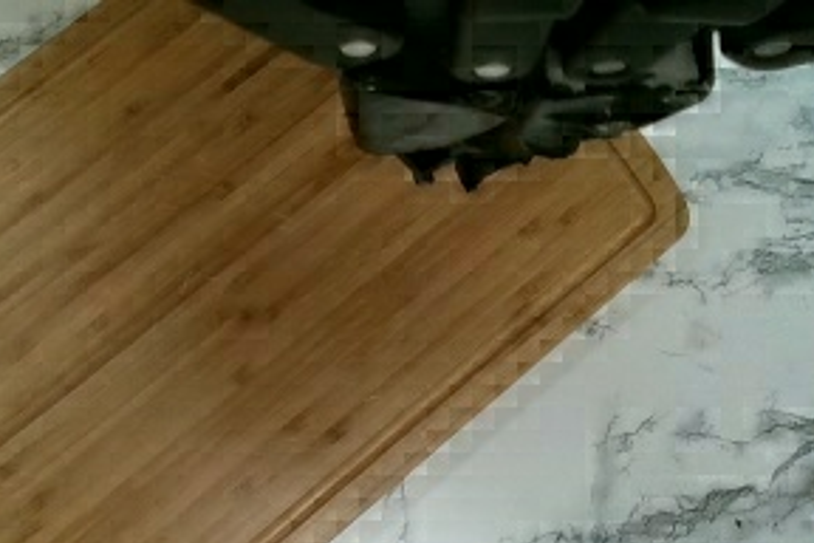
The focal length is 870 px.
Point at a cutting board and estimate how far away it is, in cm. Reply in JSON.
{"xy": [176, 383], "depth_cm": 42.8}
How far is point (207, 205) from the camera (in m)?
0.447
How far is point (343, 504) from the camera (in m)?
0.416
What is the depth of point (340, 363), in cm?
42.7
